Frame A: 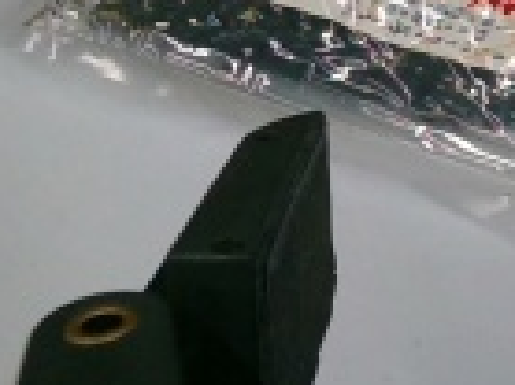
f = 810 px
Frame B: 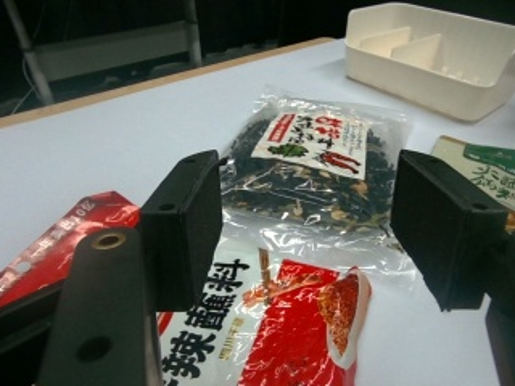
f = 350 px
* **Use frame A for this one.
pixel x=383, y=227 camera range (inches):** 10.1
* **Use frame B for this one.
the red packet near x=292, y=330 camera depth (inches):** 7.7
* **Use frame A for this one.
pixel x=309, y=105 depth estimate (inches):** 11.1
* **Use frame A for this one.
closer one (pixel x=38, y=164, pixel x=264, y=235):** pixel x=264, y=235
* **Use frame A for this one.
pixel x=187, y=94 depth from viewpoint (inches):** 12.0
